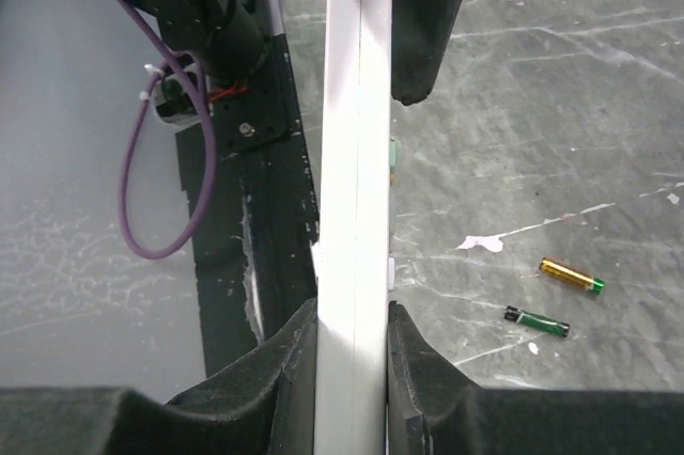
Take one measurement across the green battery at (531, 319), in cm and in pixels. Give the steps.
Actual size: about 4.3 cm
Edge pixels: (505, 311), (568, 331)
Apparent size = sqrt((568 - 505)^2 + (331 - 311)^2) = 66 px
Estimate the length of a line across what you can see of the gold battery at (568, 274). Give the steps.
Actual size: about 4.2 cm
Edge pixels: (541, 263), (602, 289)
Apparent size = sqrt((602 - 541)^2 + (289 - 263)^2) = 66 px
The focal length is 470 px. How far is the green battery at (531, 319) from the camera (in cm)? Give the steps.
Depth = focal length * actual size / apparent size = 470 * 4.3 / 66 = 30.6 cm
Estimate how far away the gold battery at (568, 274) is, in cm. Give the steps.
Depth = focal length * actual size / apparent size = 470 * 4.2 / 66 = 29.9 cm
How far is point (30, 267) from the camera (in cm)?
45.8
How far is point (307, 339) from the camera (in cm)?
10.9
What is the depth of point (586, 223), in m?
0.330
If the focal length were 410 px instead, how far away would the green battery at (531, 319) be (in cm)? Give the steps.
Depth = focal length * actual size / apparent size = 410 * 4.3 / 66 = 26.7 cm
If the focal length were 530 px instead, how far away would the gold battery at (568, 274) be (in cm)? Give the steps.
Depth = focal length * actual size / apparent size = 530 * 4.2 / 66 = 33.7 cm
